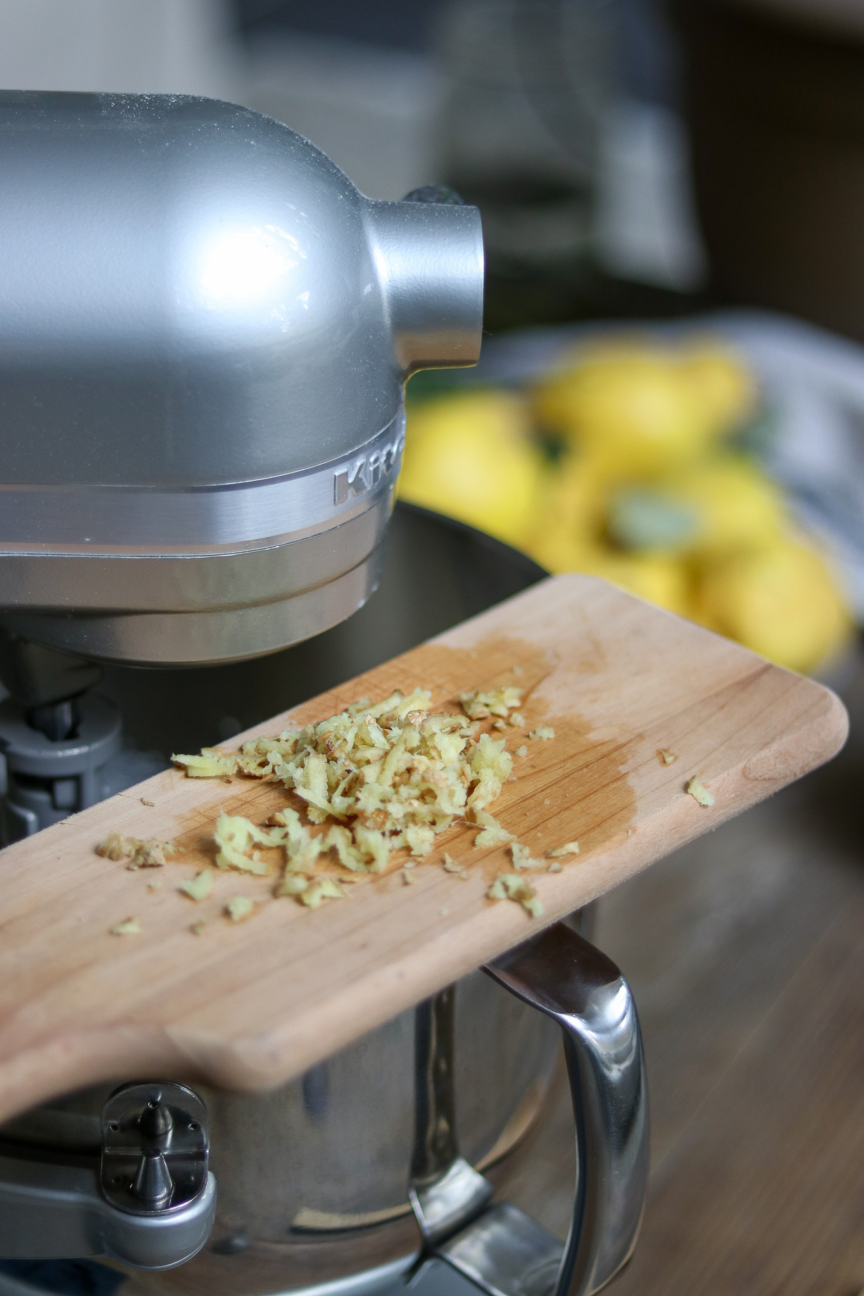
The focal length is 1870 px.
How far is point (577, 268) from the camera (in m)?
1.152
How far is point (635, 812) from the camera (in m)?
0.524
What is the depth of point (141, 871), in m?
0.505
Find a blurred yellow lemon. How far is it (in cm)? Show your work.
Location: (628, 411)
Opposite edges: (535, 390), (714, 432)
Apparent size = √((714 − 535)² + (432 − 390)²) = 184 px
Real size ≈ 8.7 cm
Depth = focal length × real size ÷ apparent size = 1870 × 8.7 ÷ 184 = 88.4 cm
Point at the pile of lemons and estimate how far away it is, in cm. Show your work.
Location: (636, 490)
Opposite edges: (411, 400), (842, 599)
Apparent size = √((842 − 411)² + (599 − 400)²) = 475 px
Real size ≈ 21.6 cm
Depth = focal length × real size ÷ apparent size = 1870 × 21.6 ÷ 475 = 85.0 cm
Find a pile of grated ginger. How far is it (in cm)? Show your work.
Location: (366, 798)
Opposite edges: (97, 849), (552, 736)
Apparent size = √((552 − 97)² + (849 − 736)²) = 469 px
Real size ≈ 13.1 cm
Depth = focal length × real size ÷ apparent size = 1870 × 13.1 ÷ 469 = 52.2 cm
